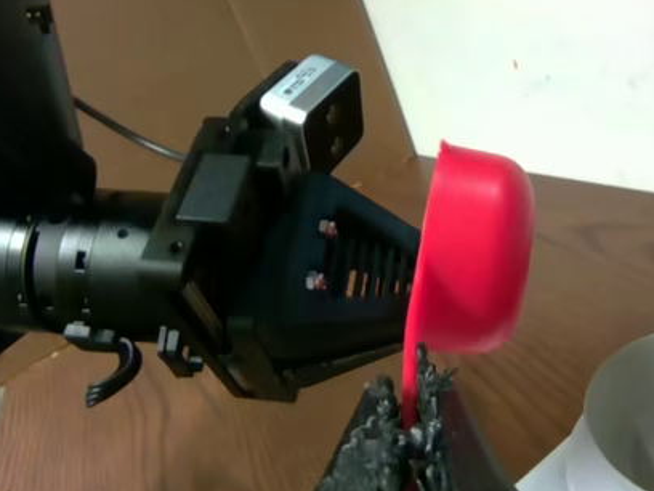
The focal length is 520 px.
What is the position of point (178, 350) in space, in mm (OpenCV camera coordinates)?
(-48, 35, 181)

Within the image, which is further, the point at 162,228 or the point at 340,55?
the point at 340,55

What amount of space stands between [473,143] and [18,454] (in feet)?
2.495

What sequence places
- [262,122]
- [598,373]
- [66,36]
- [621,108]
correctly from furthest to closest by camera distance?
1. [66,36]
2. [621,108]
3. [598,373]
4. [262,122]

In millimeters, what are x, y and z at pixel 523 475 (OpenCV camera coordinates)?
(135, 158, 342)

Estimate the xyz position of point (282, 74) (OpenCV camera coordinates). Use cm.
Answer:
(-1.8, -7.2, 22.4)

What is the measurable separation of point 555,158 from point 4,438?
81.0cm

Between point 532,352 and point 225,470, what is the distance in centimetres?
29.3

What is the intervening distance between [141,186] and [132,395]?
360 millimetres

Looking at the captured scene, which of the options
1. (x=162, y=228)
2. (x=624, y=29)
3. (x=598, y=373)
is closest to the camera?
(x=162, y=228)

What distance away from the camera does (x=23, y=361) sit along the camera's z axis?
89.0 cm

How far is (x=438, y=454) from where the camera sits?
0.068 meters

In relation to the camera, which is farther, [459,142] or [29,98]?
[459,142]

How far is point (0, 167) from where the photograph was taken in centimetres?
17.9

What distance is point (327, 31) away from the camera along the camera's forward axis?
0.936 m

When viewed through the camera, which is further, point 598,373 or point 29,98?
point 598,373

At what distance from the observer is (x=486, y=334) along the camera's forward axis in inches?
4.14

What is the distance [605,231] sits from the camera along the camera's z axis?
544 mm

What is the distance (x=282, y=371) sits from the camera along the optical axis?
0.184m

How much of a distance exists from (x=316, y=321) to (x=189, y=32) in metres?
0.816

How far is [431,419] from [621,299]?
0.446 metres

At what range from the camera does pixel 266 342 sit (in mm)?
162

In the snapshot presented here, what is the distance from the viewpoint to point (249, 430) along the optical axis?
1.682 ft
